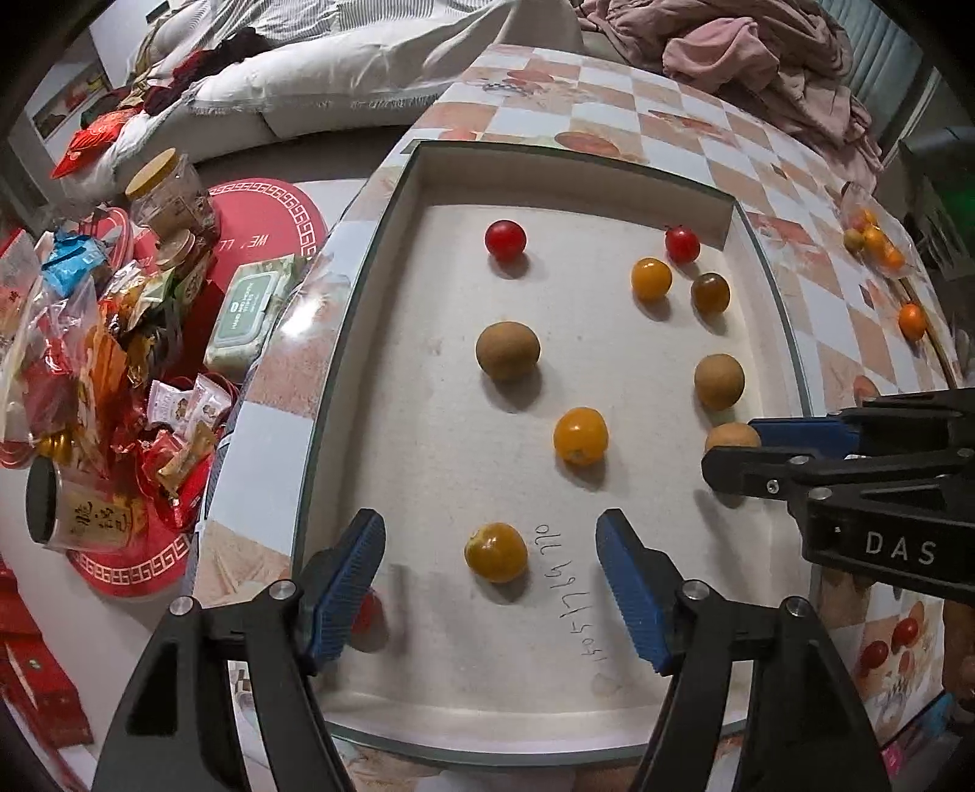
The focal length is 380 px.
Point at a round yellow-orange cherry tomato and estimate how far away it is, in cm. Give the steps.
Pixel: (580, 438)
Edge pixels: (581, 407), (581, 465)
Span in the image = 465 - 407 = 58 px
True span ≈ 2.2 cm
Distance = focal length · true span / span in the image = 380 · 2.2 / 58 = 14.4 cm
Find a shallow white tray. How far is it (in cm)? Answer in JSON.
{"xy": [472, 669], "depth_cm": 12.2}
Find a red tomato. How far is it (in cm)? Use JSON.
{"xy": [682, 243], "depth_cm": 17.9}
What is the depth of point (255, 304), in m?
0.334
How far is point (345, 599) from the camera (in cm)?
8.0
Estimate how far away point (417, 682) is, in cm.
12.0
